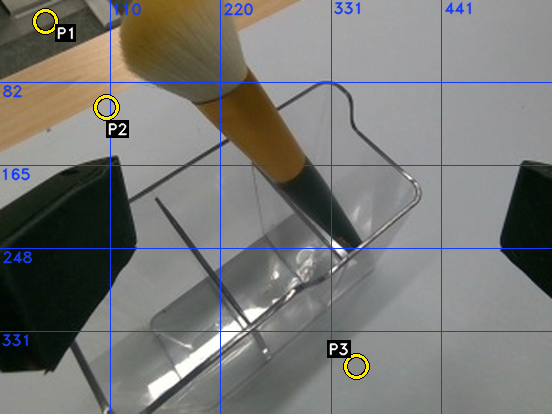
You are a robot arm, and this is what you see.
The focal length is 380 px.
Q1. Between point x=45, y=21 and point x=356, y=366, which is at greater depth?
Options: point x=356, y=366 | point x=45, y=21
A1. point x=45, y=21

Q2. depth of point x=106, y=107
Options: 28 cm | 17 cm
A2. 28 cm

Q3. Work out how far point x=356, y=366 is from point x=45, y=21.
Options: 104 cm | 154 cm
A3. 154 cm

